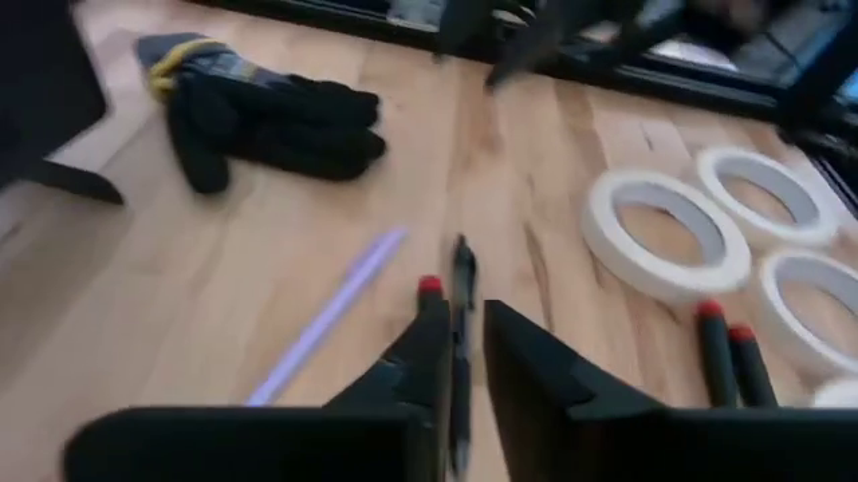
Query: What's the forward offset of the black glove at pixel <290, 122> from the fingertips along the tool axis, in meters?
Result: Estimated 0.204 m.
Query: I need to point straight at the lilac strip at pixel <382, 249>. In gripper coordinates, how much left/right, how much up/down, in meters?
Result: It's 0.041 m left and 0.037 m down.
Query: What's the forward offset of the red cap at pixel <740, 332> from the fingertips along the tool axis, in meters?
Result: Estimated 0.124 m.
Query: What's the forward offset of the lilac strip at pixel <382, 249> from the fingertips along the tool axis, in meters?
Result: Estimated 0.151 m.
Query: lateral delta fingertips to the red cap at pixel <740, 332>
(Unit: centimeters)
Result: Looks like 17.1 cm right.
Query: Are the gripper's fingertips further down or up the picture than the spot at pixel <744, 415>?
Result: The gripper's fingertips are further up in the picture.
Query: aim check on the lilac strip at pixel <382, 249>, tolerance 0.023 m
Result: no
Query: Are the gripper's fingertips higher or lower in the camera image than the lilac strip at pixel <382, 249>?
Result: The gripper's fingertips are lower in the camera image.
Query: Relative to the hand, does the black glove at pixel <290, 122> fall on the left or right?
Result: Should be left.
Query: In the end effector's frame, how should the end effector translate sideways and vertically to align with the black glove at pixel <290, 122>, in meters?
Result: Move the gripper 0.106 m left and 0.034 m up.
